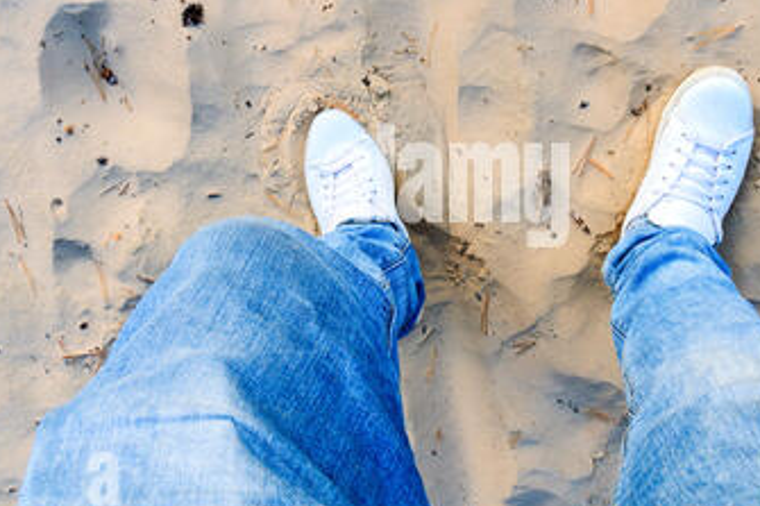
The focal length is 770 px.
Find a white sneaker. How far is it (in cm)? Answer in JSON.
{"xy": [697, 155], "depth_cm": 107.8}
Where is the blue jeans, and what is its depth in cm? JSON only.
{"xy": [330, 402], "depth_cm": 74.8}
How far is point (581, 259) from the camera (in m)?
1.100
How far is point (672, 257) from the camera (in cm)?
97.4
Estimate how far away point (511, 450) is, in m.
1.124
